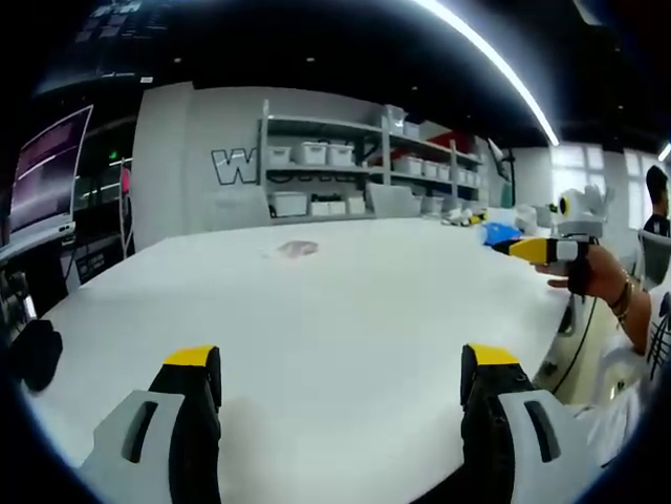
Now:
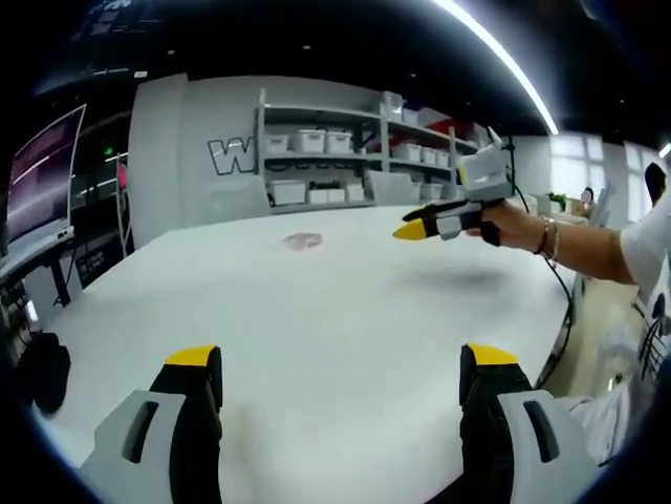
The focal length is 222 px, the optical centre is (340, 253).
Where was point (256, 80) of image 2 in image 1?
[260, 91]
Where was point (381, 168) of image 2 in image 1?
[382, 181]
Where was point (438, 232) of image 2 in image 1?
moved
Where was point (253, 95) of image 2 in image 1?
[257, 106]
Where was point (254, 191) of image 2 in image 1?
[255, 202]
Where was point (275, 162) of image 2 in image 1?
[277, 173]
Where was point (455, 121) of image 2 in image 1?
[456, 134]
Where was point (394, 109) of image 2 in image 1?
[396, 122]
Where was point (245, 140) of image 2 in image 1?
[248, 150]
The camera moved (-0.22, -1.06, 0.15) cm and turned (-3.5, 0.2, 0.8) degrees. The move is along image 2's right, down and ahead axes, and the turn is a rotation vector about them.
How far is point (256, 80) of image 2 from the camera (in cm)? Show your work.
In image 1: (260, 91)
Lens distortion: too large to triangulate
Estimated depth ≈ 207.5 cm
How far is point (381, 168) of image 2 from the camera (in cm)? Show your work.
In image 1: (382, 181)
Lens distortion: small
With the camera's turn undone = (382, 181) rotated by (3.5, -0.2, -0.8) degrees = (381, 165)
Shift in y = 165 - 168 = -3 px, too small to triangulate
Estimated depth ≈ 256.5 cm
